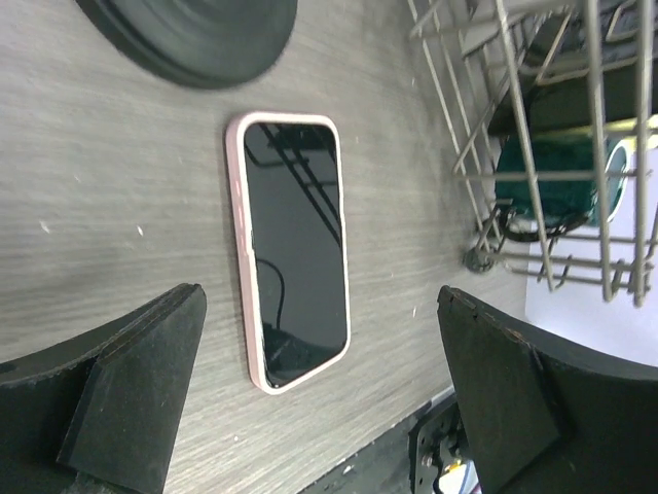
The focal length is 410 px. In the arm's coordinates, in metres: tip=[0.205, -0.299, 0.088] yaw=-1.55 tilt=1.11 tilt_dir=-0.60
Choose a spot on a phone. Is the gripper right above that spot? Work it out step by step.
Phone: at (282, 154)
Going straight down, the gripper lands at: (206, 280)
Gap right in the image: about 0.038 m
Gap up in the image: about 0.064 m
Image right, in the arm's axes = (cos(yaw), sin(yaw)) = (cos(-1.55), sin(-1.55)) = (0.021, -1.000)
Image up, in the arm's axes = (-sin(yaw), cos(yaw)) = (1.000, 0.021)
Move = gap right * image right + gap up * image up = 0.038 * (0.021, -1.000) + 0.064 * (1.000, 0.021) = (0.065, -0.037) m
New position = tip + move = (0.205, -0.299) + (0.065, -0.037) = (0.270, -0.336) m
Distance to move = sqrt(0.065^2 + (-0.037)^2) = 0.075 m
Lined up (within 0.02 m)? 0.075 >= 0.02, so no
